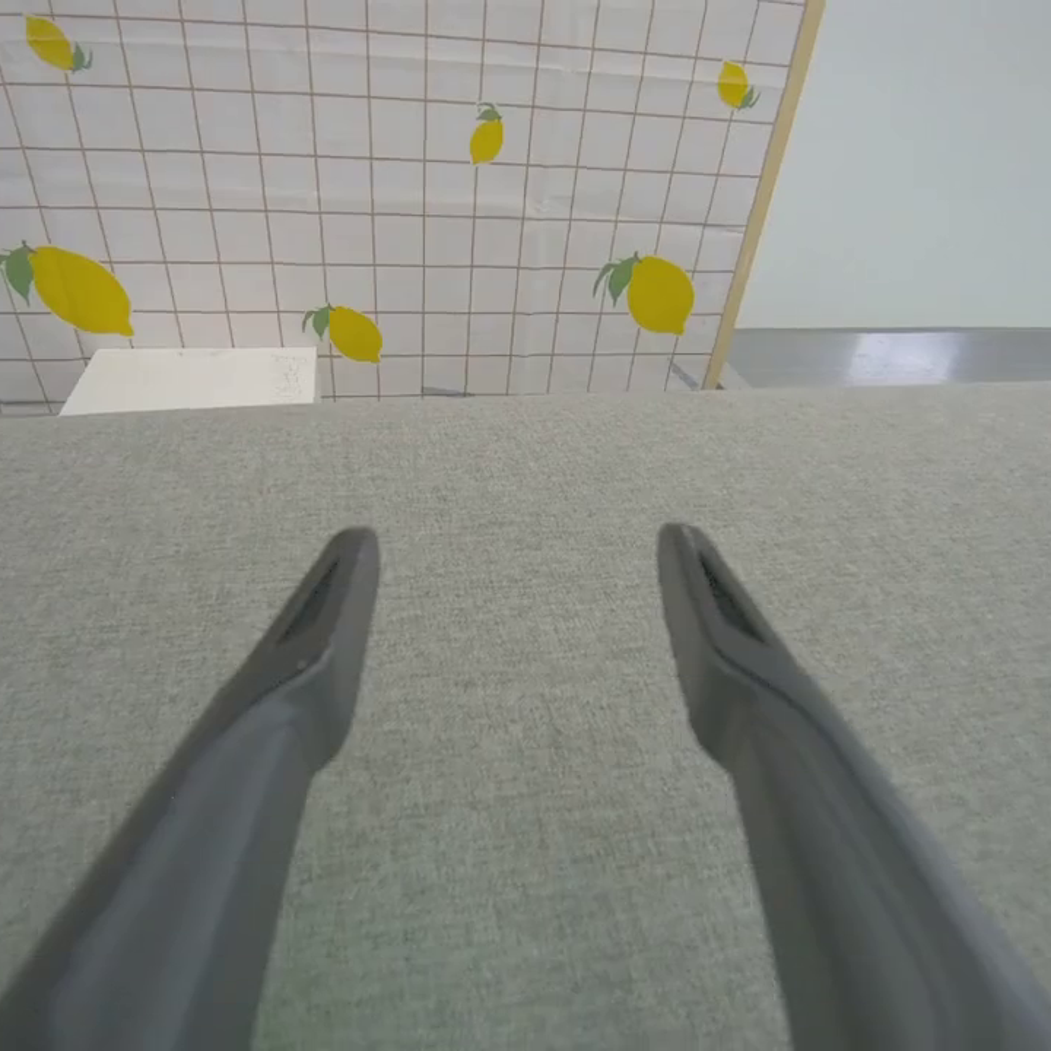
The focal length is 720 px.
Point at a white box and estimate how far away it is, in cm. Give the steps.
Pixel: (193, 381)
Edge pixels: (77, 383), (315, 370)
Size in the image = √((315 - 77)² + (383 - 370)²) = 238 px
True size ≈ 22.5 cm
Depth = focal length · true size / size in the image = 720 · 22.5 / 238 = 68.1 cm
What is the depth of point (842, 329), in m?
1.102
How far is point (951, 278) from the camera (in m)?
1.079
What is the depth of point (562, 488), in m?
0.233
